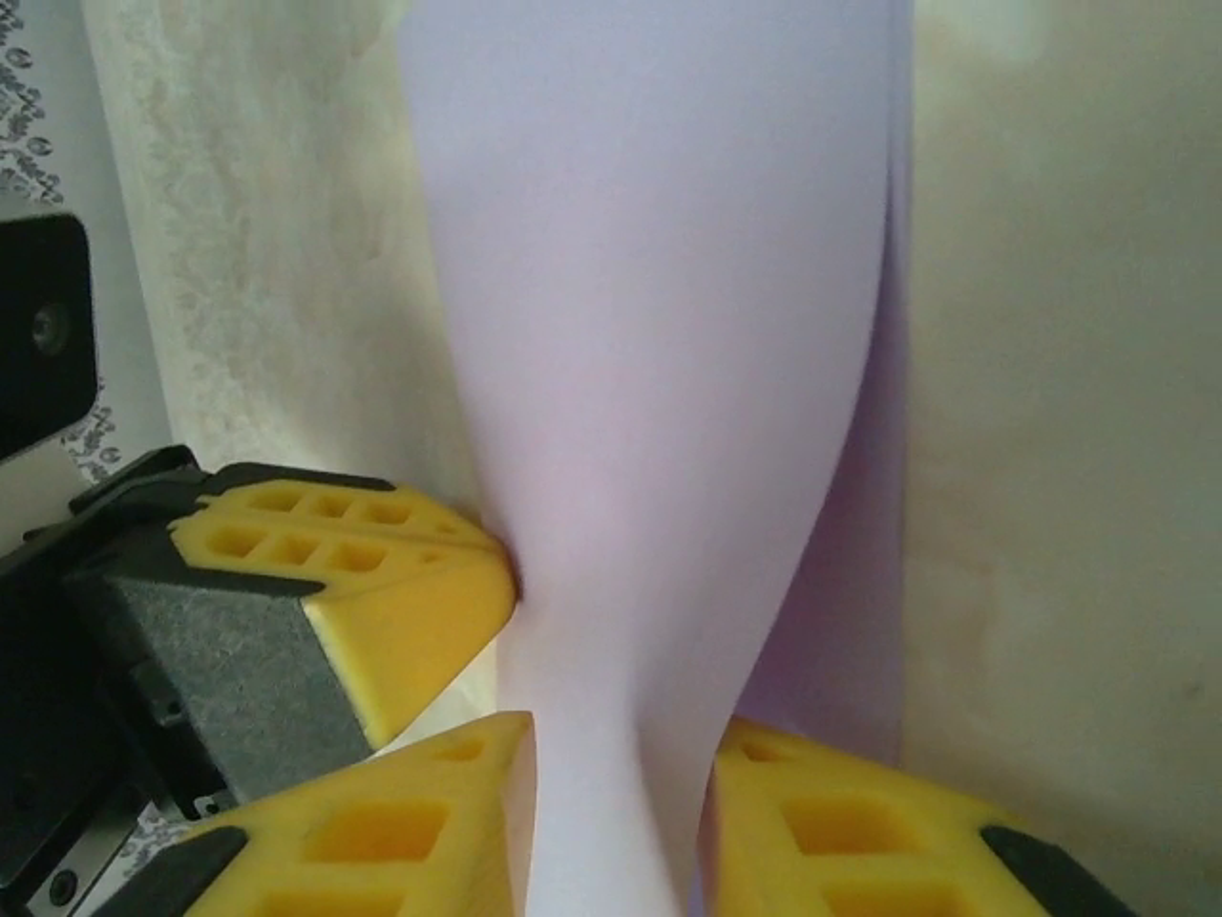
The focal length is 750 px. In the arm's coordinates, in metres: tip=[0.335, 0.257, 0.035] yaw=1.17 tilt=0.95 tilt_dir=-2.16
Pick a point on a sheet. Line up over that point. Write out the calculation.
Sheet: pixel (650, 383)
Going straight down, the gripper lands at: (752, 685)
Offset right in the image ≈ -0.023 m
Offset up in the image ≈ 0.040 m
Image right, in the arm's axes = (cos(yaw), sin(yaw)) = (cos(1.17), sin(1.17)) = (0.390, 0.921)
Image up, in the arm's axes = (-sin(yaw), cos(yaw)) = (-0.921, 0.390)
Move = offset right × image right + offset up × image up = -0.023 × (0.390, 0.921) + 0.040 × (-0.921, 0.390) = (-0.046, -0.006) m
New position = tip + move = (0.335, 0.257) + (-0.046, -0.006) = (0.289, 0.251) m
Distance to move = √((-0.046)² + (-0.006)²) = 0.046 m
Already lined up (within 0.02 m)? 0.046 ≥ 0.02, so no
